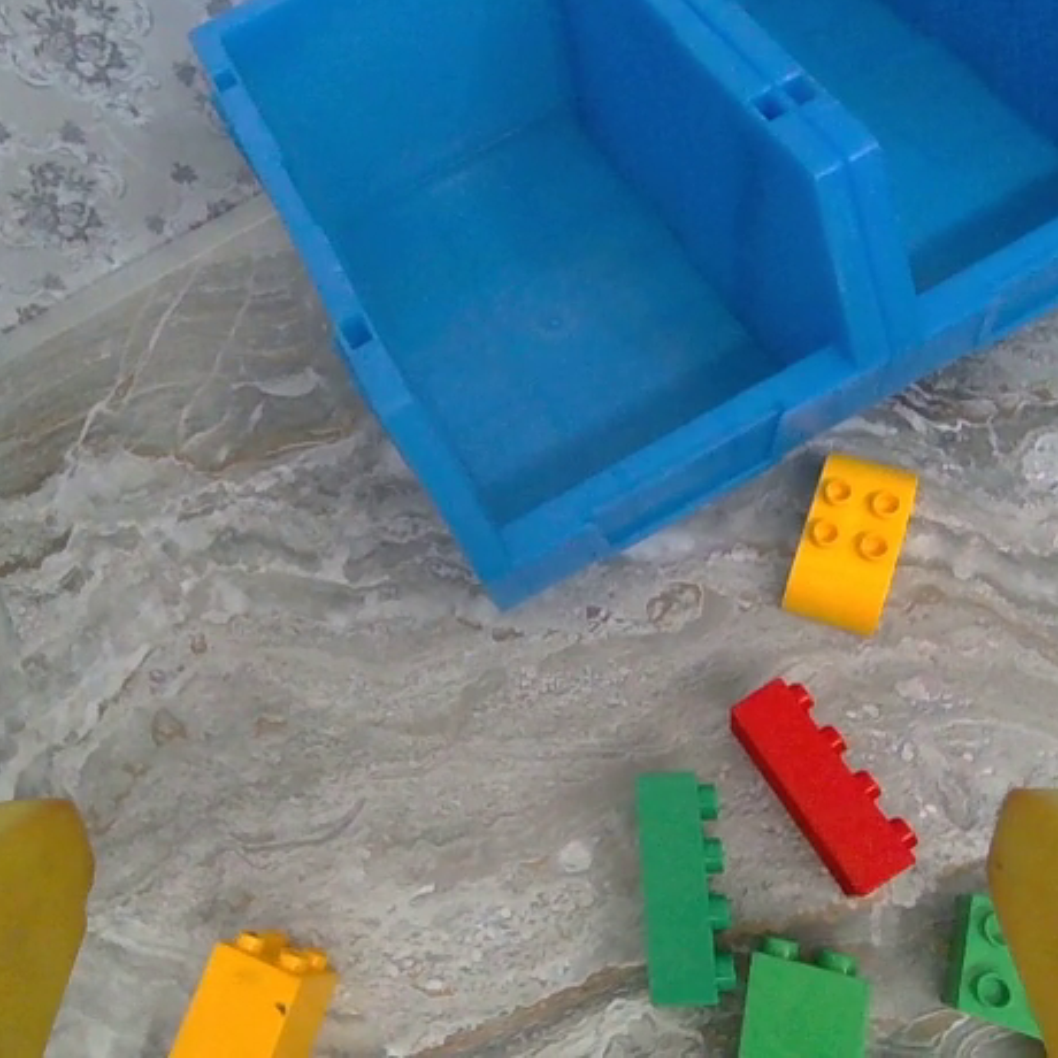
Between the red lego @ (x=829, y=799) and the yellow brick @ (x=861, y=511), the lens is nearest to the red lego.
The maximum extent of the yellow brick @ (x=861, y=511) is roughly fifty-eight millimetres.
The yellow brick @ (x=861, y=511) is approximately thirty-one millimetres in width.
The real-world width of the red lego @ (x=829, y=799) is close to twenty-three millimetres.
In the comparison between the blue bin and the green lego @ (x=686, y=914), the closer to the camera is the green lego.
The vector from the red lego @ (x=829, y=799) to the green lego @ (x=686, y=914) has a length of fifty-four millimetres.
